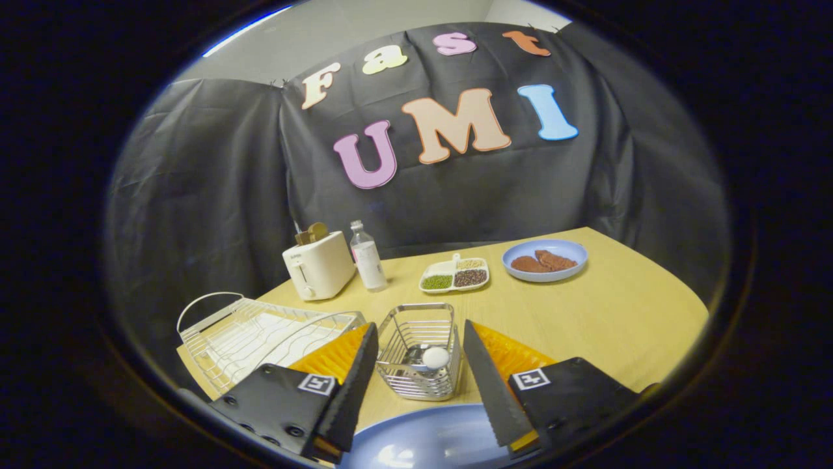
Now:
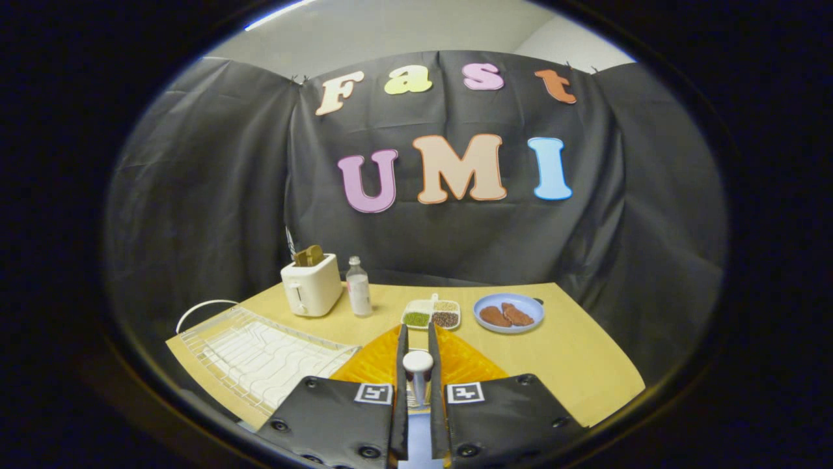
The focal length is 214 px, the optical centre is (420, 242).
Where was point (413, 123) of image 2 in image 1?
[398, 93]
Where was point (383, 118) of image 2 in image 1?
[368, 95]
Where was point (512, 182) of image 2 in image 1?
[513, 129]
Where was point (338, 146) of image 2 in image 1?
[330, 132]
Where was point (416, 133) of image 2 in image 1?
[404, 101]
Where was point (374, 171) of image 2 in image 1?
[370, 145]
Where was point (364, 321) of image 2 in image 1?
[379, 295]
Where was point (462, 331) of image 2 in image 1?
[494, 288]
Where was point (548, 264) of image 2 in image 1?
[575, 206]
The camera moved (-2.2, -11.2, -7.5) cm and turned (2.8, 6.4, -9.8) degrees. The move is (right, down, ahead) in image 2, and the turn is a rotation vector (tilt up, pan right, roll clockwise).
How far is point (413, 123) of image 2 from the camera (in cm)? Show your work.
Same point in image 1: (398, 93)
Lens distortion: too large to triangulate
Depth by eye ≈ 80.0 cm
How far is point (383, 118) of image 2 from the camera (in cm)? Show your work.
Same point in image 1: (368, 95)
Lens distortion: too large to triangulate
Depth by eye ≈ 82.3 cm
